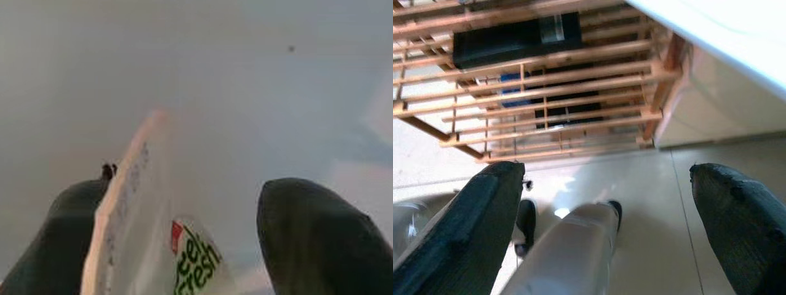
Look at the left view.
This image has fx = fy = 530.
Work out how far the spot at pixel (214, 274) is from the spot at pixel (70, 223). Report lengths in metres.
Just about 0.065 metres.
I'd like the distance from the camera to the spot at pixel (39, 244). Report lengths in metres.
It's 0.068 metres away.
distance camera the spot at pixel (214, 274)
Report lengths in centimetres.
Depth: 12.9 centimetres.
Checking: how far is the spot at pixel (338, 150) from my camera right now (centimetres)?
The spot at pixel (338, 150) sits about 15.2 centimetres away.
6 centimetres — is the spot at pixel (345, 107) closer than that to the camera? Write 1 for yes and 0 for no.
0
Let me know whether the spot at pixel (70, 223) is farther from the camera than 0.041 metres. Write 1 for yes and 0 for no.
1
